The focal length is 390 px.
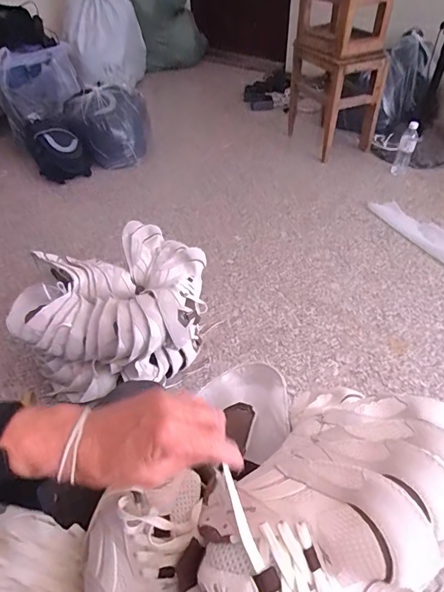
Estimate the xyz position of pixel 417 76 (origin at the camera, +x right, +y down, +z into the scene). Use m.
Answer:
(0.889, -1.000, 1.788)

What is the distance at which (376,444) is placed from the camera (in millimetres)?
334

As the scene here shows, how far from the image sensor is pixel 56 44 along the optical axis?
1.380m

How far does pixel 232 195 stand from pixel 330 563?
1321mm

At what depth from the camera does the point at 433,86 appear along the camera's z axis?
1.643 metres

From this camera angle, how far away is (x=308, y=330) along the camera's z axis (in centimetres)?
109.9

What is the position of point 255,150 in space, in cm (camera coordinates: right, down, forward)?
(14.8, -64.5, 174.3)

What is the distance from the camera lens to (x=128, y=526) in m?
0.349

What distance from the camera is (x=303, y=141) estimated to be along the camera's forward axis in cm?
180.3

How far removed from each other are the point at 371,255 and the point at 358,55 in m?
0.776

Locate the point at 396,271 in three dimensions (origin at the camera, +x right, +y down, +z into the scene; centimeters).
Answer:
(55.1, -7.6, 124.0)

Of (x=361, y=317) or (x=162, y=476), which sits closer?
(x=162, y=476)

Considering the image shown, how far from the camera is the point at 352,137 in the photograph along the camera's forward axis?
69.83 inches

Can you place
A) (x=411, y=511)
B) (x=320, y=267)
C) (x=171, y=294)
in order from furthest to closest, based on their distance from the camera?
(x=320, y=267)
(x=171, y=294)
(x=411, y=511)

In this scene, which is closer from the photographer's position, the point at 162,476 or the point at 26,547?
the point at 162,476

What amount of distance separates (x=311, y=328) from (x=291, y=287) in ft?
0.524

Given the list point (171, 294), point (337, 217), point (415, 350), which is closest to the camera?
point (171, 294)

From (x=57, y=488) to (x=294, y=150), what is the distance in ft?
5.605

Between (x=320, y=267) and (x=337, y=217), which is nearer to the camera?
(x=320, y=267)

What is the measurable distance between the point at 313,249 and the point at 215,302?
1.307 feet

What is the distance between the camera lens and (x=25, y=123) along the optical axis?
4.713 feet

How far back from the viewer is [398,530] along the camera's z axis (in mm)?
268

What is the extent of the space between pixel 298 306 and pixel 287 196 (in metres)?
0.538
